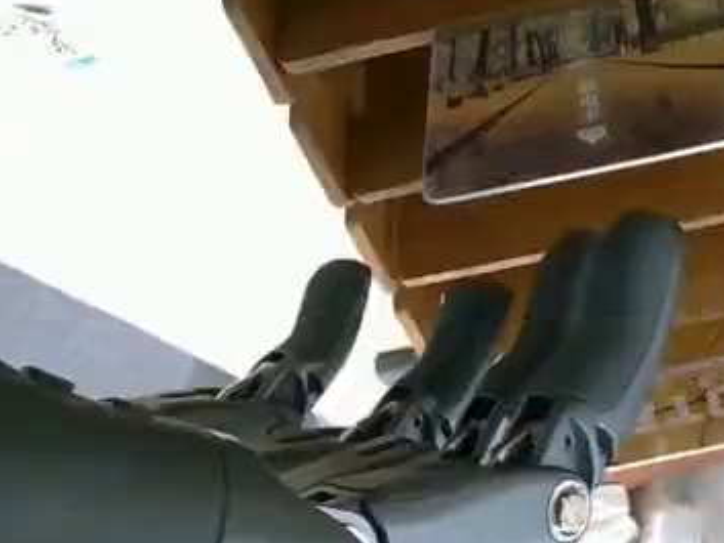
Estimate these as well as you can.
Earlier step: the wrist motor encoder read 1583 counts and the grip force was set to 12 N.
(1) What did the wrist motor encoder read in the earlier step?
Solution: 1583 counts
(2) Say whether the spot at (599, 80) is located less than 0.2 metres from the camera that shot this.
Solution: Yep
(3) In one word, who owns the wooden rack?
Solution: Unknown; the photo can't tell me that.
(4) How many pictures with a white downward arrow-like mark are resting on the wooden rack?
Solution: Just one
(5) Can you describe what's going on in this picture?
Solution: A dark grey robotic hand reaches toward a stepped wooden rack holding a printed picture, with a bright white surface to the left.
